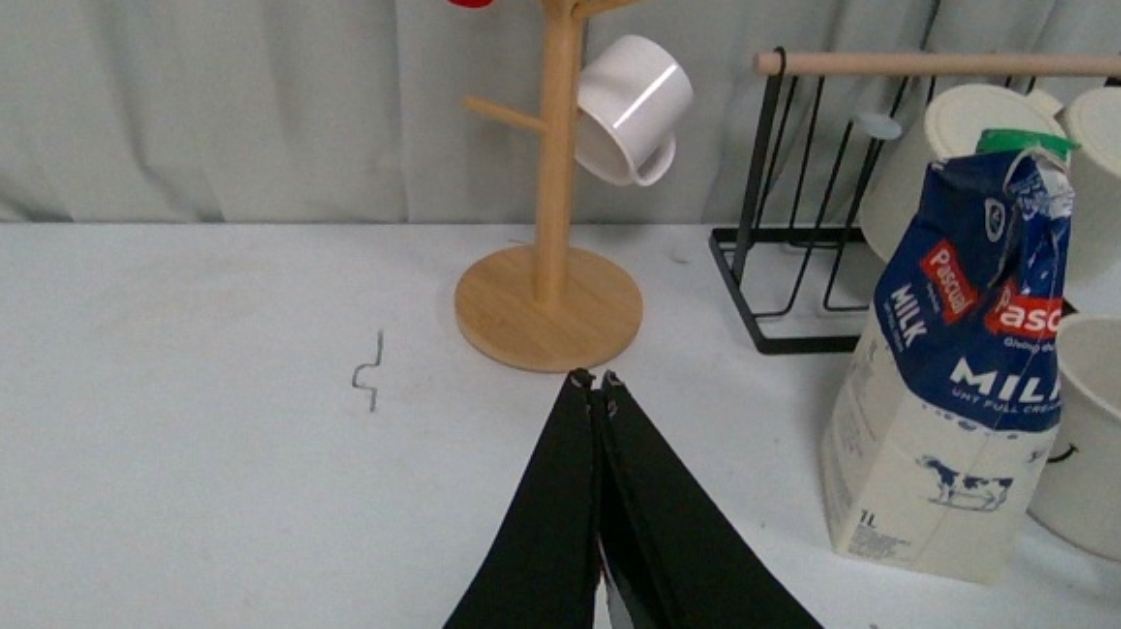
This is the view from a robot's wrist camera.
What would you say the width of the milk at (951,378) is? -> I'd estimate 8.7 cm.
